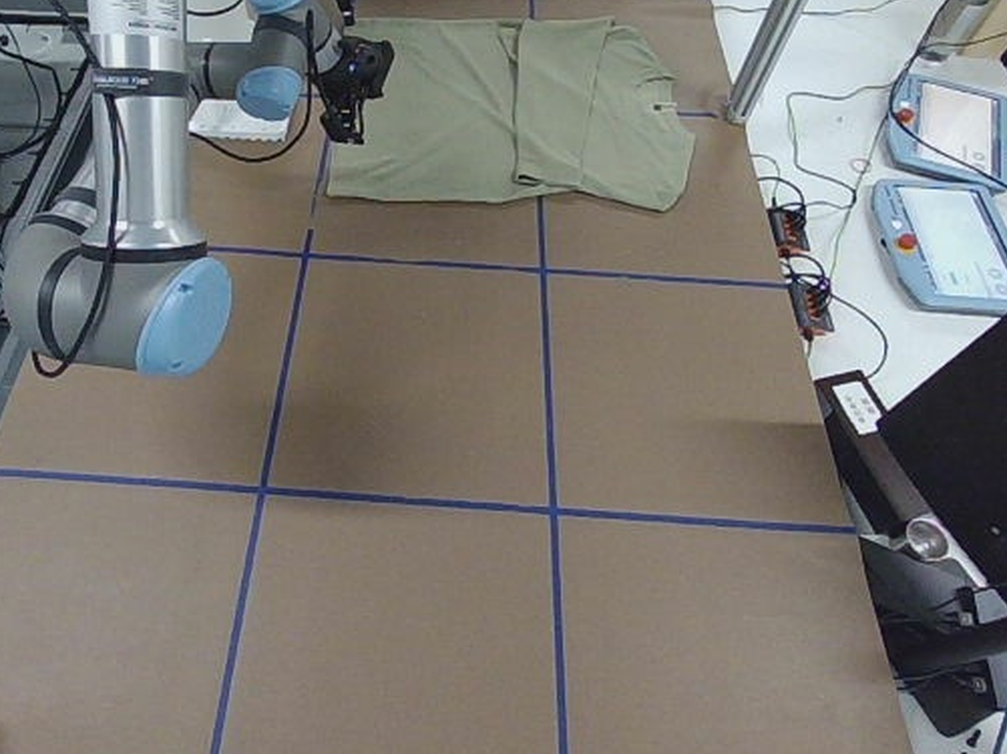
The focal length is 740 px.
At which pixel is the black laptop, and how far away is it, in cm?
(973, 437), 87.2 cm
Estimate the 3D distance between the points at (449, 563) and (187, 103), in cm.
65.2
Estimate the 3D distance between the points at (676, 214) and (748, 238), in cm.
12.5
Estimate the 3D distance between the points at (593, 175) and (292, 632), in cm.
88.8
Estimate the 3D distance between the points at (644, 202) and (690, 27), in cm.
55.6
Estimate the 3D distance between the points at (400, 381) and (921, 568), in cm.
76.5
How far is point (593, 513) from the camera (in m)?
1.00
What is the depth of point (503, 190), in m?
1.34
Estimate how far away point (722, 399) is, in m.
1.10
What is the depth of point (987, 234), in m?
1.38
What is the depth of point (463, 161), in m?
1.38
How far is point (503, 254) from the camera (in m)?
1.26
